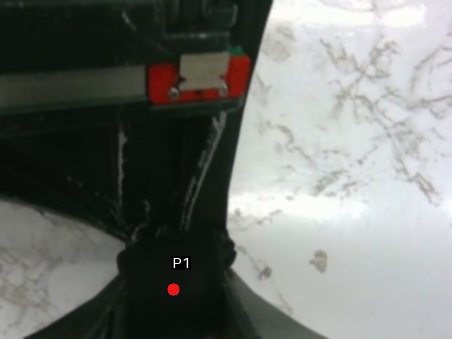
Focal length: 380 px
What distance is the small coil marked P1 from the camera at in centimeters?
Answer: 12.7
